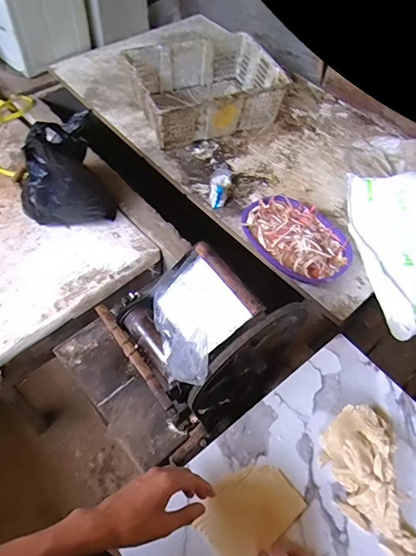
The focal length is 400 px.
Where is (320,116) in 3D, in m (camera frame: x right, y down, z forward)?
(0.413, -0.591, 1.485)

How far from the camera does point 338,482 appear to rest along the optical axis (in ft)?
1.97

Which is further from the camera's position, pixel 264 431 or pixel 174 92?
pixel 174 92

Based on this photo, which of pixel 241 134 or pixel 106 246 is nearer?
pixel 106 246

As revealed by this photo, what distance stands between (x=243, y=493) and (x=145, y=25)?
1.78 metres

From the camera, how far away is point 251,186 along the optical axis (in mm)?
1258

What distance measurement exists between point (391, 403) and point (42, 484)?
1.16 m

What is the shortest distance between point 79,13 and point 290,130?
88.8 cm

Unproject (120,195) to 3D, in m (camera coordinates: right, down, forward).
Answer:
(-0.262, -0.247, 1.218)

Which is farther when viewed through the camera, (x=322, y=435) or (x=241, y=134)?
(x=241, y=134)

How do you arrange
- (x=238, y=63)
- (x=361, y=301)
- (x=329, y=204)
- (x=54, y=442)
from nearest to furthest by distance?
(x=361, y=301) < (x=329, y=204) < (x=54, y=442) < (x=238, y=63)

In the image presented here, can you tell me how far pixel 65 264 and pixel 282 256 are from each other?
577mm

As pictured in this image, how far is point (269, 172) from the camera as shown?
130.0cm

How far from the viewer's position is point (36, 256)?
43.54 inches

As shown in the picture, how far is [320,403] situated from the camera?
67.5 centimetres

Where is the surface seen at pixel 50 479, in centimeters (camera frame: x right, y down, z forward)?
(-51.8, 66.0, 132.8)

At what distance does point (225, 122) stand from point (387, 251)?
669 mm

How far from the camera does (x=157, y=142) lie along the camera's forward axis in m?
1.35

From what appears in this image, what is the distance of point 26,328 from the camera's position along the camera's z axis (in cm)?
97.8

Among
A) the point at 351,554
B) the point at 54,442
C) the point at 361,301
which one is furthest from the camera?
the point at 54,442

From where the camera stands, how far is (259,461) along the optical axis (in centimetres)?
61.7

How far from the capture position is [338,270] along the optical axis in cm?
102.6

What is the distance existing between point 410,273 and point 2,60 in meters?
1.66
